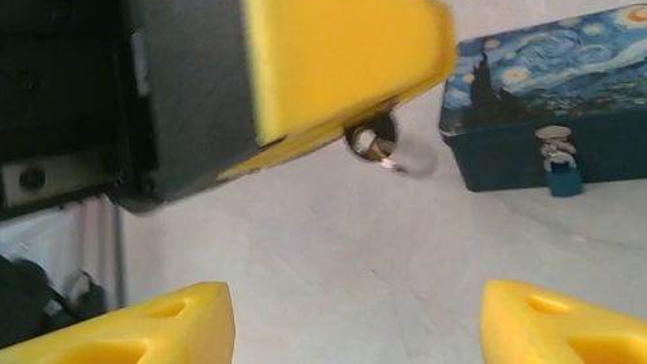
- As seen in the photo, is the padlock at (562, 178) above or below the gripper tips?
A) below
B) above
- B) above
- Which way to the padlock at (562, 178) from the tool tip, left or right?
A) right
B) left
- A) right
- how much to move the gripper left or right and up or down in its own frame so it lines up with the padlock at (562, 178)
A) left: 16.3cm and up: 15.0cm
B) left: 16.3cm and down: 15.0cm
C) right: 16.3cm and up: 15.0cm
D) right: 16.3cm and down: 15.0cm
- D) right: 16.3cm and down: 15.0cm
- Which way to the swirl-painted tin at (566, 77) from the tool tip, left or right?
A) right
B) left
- A) right
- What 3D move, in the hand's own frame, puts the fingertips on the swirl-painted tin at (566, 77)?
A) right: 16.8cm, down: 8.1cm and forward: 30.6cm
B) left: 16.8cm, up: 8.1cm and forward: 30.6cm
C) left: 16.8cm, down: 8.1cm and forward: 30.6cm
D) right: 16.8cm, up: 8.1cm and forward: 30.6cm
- A) right: 16.8cm, down: 8.1cm and forward: 30.6cm
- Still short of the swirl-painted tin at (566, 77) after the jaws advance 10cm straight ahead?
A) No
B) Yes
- B) Yes
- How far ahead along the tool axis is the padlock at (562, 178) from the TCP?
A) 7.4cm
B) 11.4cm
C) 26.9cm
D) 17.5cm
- C) 26.9cm
